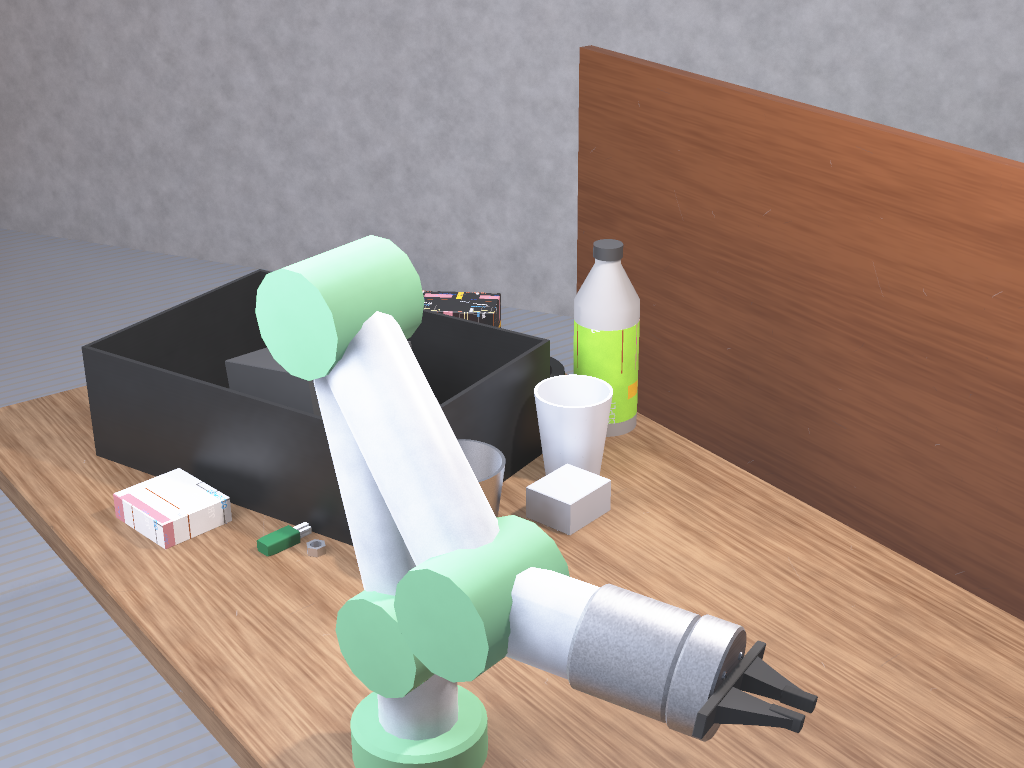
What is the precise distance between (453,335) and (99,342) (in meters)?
0.353

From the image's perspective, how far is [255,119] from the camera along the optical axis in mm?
4251

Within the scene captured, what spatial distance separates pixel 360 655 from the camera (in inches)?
40.89

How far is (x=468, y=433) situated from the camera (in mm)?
1404

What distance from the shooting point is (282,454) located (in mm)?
1380

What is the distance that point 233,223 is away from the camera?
442.2cm

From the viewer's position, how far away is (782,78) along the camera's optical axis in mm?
3603

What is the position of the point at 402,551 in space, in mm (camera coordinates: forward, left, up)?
(1010, 73, -112)

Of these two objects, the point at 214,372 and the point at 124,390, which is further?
the point at 214,372

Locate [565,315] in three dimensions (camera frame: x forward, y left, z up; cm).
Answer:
(409.3, -14.5, 18.5)

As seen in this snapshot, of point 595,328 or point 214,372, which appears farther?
point 214,372

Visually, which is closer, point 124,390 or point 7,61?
point 124,390

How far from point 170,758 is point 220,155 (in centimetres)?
232.7

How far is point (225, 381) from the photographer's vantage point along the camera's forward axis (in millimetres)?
1671

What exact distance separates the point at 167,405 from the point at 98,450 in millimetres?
133

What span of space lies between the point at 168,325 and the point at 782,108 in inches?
27.99

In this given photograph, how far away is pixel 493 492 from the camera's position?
4.240 feet
